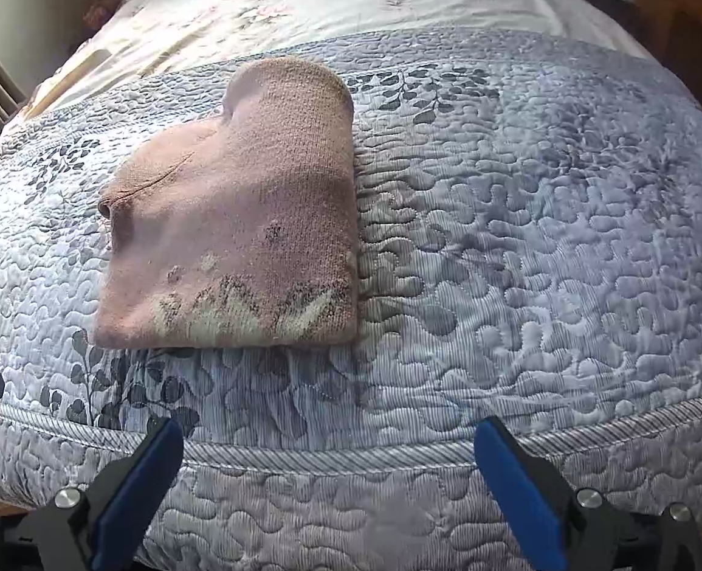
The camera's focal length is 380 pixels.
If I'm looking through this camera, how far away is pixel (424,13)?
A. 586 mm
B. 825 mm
A
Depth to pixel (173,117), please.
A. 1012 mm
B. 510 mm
B
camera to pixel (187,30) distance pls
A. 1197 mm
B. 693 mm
B
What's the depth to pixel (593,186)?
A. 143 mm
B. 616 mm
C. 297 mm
C
